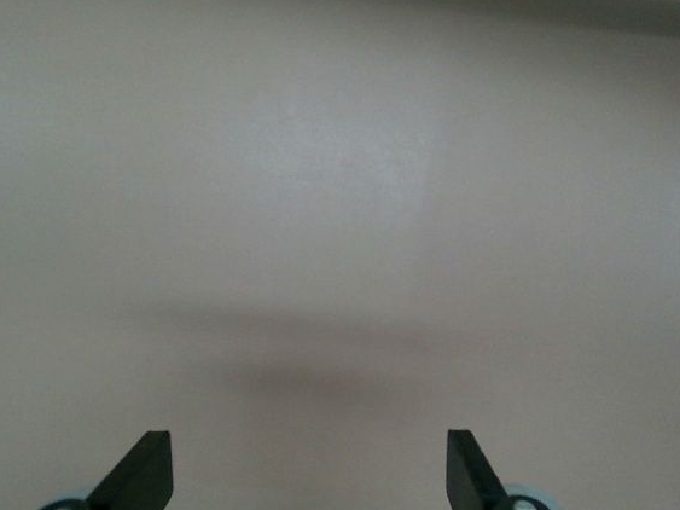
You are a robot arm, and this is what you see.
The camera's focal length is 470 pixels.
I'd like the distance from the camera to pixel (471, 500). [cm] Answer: 11.9
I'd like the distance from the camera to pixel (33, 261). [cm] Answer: 58.4
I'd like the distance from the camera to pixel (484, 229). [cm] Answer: 59.8
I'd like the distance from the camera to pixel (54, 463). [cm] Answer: 60.3
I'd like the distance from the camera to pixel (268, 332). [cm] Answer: 59.9
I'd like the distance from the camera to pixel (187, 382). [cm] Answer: 60.1
